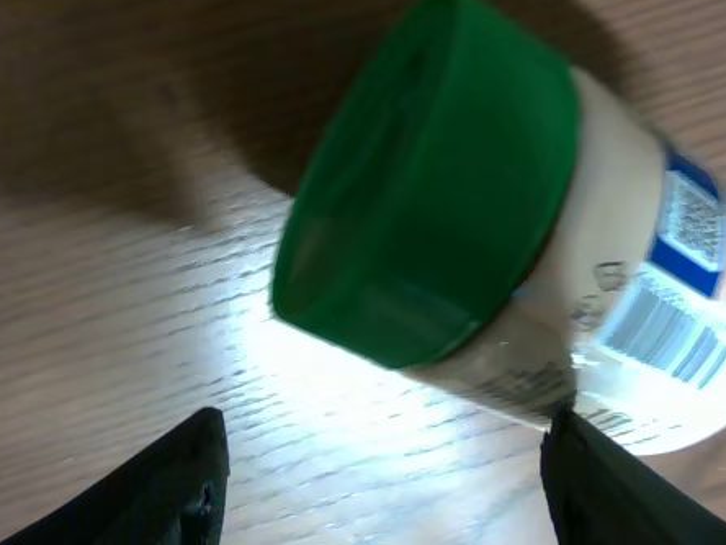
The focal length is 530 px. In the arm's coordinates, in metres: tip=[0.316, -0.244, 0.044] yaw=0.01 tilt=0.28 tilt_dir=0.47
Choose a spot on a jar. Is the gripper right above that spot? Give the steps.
Jar: at (520, 256)
Going straight down, the gripper lands at: (330, 312)
Error right in the image ≈ 0.020 m
Error up in the image ≈ 0.036 m
Image right, in the arm's axes = (cos(yaw), sin(yaw)) = (cos(0.01), sin(0.01)) = (1.000, 0.010)
Image up, in the arm's axes = (-sin(yaw), cos(yaw)) = (-0.010, 1.000)
Move = error right * image right + error up * image up = 0.020 * (1.000, 0.010) + 0.036 * (-0.010, 1.000) = (0.020, 0.036) m
New position = tip + move = (0.316, -0.244) + (0.020, 0.036) = (0.336, -0.208) m
Length of the move = sqrt(0.020^2 + 0.036^2) = 0.041 m
Lined up (within 0.02 m)? 0.041 >= 0.02, so no
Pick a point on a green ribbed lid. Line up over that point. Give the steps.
Green ribbed lid: at (434, 192)
Going straight down, the gripper lands at: (330, 312)
Error right in the image ≈ 0.007 m
Error up in the image ≈ 0.046 m
Image right, in the arm's axes = (cos(yaw), sin(yaw)) = (cos(0.01), sin(0.01)) = (1.000, 0.010)
Image up, in the arm's axes = (-sin(yaw), cos(yaw)) = (-0.010, 1.000)
Move = error right * image right + error up * image up = 0.007 * (1.000, 0.010) + 0.046 * (-0.010, 1.000) = (0.007, 0.046) m
New position = tip + move = (0.316, -0.244) + (0.007, 0.046) = (0.323, -0.198) m
Length of the move = sqrt(0.007^2 + 0.046^2) = 0.047 m
Already lined up (within 0.02 m)? 0.047 >= 0.02, so no
